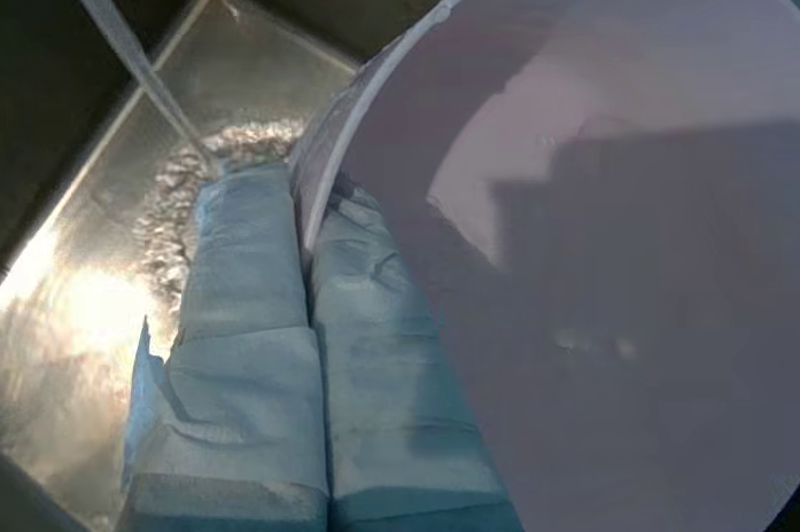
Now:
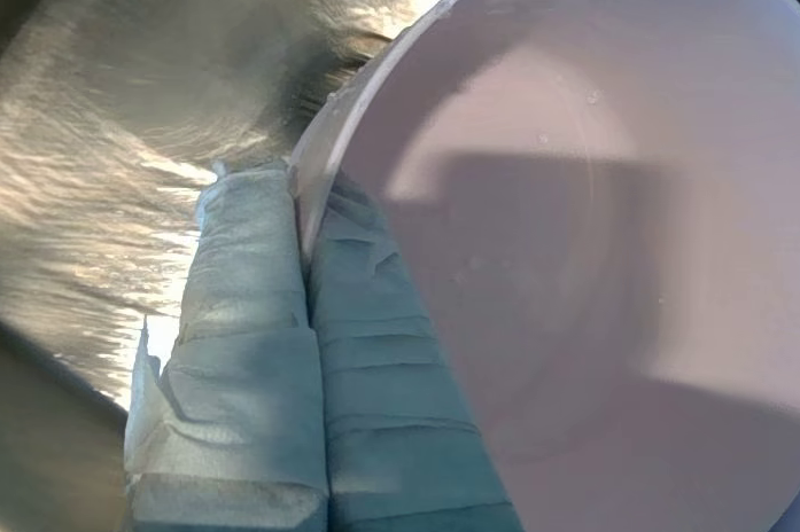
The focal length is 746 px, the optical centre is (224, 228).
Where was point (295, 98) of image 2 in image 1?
hidden
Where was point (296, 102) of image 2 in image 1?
hidden
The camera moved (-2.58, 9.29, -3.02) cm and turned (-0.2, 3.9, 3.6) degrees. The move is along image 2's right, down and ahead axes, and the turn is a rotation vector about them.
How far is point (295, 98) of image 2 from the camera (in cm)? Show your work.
Match in image 1: hidden, so can't triangulate
Estimated depth: about 53.5 cm
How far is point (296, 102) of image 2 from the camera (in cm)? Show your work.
Match in image 1: hidden, so can't triangulate
Estimated depth: about 53.5 cm
